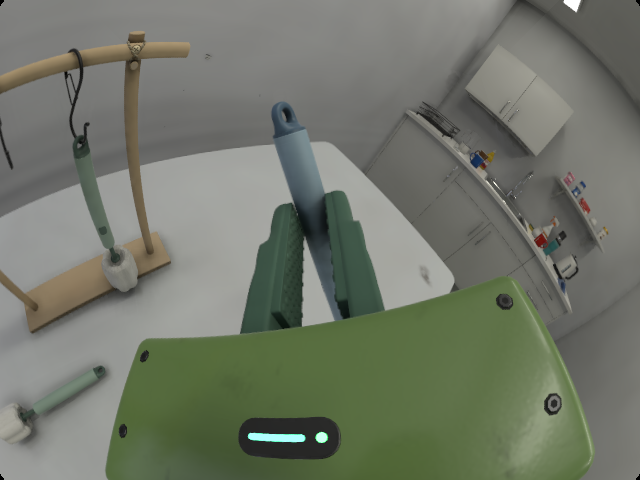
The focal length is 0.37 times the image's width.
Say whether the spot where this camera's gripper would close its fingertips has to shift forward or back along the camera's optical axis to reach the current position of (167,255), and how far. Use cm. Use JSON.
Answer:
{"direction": "forward", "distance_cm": 20.3}

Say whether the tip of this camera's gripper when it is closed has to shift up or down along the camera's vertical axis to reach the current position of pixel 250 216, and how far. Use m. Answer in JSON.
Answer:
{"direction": "up", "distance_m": 0.026}

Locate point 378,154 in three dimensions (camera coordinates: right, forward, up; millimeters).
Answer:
(504, 1928, 737)

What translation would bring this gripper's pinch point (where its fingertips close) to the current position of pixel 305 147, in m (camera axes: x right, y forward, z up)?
(-0.003, -0.034, 0.021)

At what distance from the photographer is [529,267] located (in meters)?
1.30

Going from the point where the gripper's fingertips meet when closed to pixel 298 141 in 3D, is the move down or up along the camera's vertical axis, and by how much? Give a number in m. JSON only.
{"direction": "up", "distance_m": 0.023}

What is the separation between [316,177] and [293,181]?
1.2 centimetres

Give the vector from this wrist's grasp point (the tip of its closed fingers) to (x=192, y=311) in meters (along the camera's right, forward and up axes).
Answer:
(-0.196, 0.182, -0.136)

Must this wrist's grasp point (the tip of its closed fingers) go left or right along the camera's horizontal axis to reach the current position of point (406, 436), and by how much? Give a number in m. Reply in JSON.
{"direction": "right", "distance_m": 0.018}

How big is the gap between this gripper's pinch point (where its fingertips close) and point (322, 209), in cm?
2.2

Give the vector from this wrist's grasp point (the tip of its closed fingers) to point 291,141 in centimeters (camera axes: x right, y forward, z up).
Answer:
(-1.0, -3.8, 2.3)

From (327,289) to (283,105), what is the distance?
110 mm

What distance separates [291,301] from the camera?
8.5cm

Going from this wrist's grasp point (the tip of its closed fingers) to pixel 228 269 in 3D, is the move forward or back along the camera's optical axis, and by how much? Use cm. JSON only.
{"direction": "forward", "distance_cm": 25.6}

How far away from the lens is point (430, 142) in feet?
5.21

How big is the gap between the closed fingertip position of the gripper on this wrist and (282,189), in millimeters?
469

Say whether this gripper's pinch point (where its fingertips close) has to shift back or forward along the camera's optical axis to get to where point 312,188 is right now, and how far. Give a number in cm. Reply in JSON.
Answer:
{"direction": "back", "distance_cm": 2.6}

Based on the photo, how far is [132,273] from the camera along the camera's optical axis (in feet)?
0.86

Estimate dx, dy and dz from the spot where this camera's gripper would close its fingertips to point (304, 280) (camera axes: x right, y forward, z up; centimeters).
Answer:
(-2.6, 31.5, -10.3)
